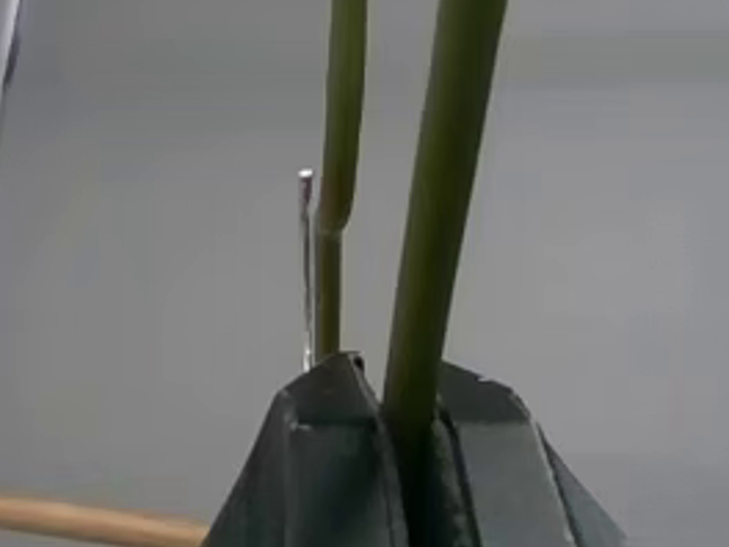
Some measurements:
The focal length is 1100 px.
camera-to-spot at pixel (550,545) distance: 6.9 cm
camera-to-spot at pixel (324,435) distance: 7.4 cm
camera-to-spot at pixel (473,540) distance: 6.9 cm
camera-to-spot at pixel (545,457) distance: 7.5 cm
